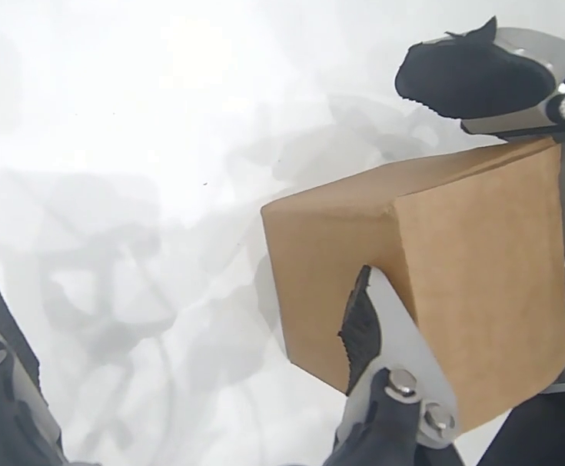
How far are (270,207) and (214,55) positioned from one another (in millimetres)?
73

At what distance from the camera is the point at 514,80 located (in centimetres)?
13.5

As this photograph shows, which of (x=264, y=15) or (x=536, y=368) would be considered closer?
(x=536, y=368)

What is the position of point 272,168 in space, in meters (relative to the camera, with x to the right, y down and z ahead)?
(-0.005, -0.031, 0.184)

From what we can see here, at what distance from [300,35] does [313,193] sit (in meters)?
0.079

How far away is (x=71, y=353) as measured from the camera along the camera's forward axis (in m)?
0.137

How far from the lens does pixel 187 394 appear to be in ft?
0.544

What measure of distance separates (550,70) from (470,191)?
0.045 metres

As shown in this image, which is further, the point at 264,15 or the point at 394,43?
the point at 394,43

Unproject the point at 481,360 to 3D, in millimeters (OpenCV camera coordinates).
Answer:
(64, 41, 132)

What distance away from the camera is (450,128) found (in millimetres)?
246

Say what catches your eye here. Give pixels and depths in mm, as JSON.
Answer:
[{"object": "carton", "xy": [427, 274], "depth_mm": 121}]

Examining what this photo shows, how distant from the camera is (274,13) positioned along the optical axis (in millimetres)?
181

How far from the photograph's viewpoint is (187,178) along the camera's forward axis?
16.2 centimetres

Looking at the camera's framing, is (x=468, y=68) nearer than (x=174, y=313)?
Yes

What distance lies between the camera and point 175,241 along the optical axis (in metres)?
0.160

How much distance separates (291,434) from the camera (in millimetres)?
198

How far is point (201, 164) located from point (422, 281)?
100 millimetres
